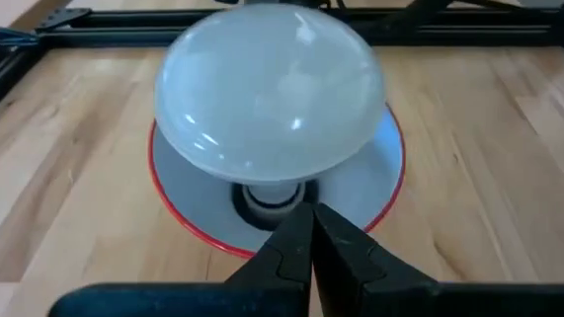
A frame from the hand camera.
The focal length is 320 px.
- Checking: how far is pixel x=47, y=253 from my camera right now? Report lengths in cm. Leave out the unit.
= 25.9
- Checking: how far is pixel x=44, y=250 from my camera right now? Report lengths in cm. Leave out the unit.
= 26.1
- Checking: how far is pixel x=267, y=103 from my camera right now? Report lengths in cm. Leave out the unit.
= 10.8
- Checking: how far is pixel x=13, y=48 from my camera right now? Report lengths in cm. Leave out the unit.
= 43.5
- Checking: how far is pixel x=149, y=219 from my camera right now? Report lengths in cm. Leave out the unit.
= 27.7
